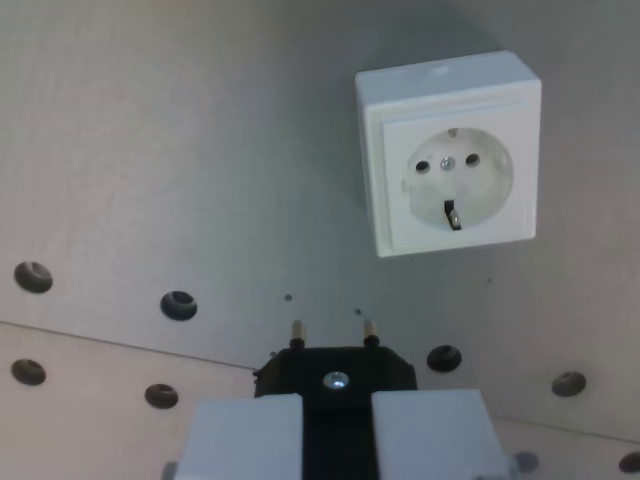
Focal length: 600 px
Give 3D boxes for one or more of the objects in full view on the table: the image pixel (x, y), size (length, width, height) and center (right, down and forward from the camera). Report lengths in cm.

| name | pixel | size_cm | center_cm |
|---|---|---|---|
| white power socket | [450, 148] | [6.2, 6.2, 5.2] | [4.7, -3.6, 24.0] |

